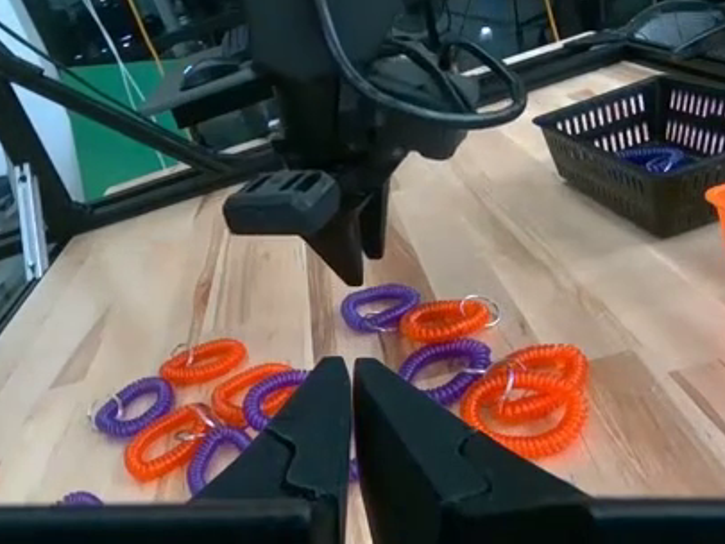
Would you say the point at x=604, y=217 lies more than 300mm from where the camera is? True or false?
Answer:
true
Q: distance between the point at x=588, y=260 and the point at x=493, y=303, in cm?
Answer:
7.0cm
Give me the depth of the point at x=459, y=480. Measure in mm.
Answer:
62mm
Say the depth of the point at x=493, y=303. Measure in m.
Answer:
0.378m
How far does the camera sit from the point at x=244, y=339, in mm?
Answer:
414mm
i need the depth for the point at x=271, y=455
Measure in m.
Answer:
0.066m
